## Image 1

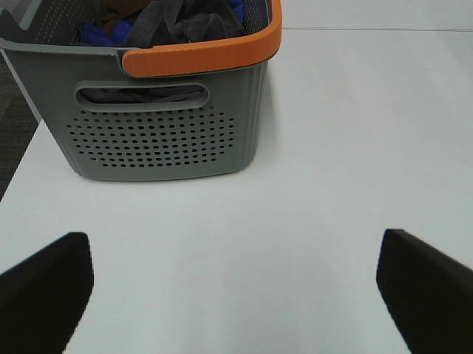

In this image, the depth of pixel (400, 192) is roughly 44.3 centimetres.
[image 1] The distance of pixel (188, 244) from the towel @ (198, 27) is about 31.4 centimetres.
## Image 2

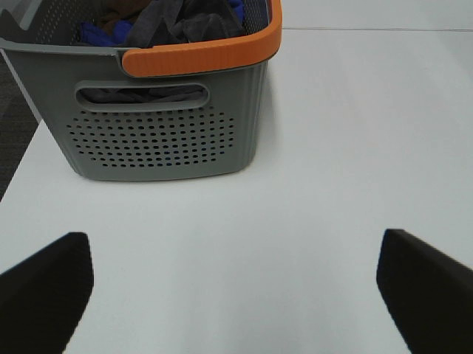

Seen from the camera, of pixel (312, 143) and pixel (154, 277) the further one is pixel (312, 143).
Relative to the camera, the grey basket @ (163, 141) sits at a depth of 38.5 centimetres.
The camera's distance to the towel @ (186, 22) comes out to 54.3 centimetres.
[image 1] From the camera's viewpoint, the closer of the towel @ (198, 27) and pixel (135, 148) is pixel (135, 148).
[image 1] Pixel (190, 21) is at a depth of 54.0 centimetres.
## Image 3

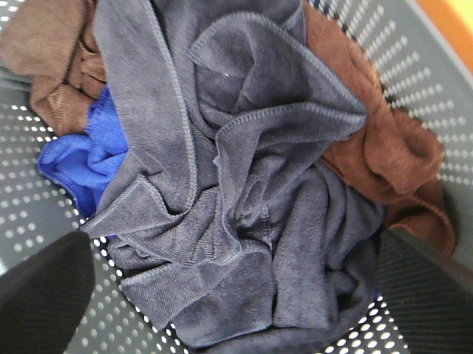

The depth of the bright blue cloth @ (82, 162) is 29.4 centimetres.
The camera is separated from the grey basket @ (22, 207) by 25.4 centimetres.
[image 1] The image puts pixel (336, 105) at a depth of 55.0 centimetres.
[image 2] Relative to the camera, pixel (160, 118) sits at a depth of 36.1 centimetres.
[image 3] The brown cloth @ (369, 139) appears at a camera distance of 24.7 centimetres.
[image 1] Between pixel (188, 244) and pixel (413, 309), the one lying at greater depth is pixel (188, 244).
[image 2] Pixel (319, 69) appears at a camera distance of 61.0 centimetres.
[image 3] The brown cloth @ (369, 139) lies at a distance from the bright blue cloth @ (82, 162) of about 21.9 centimetres.
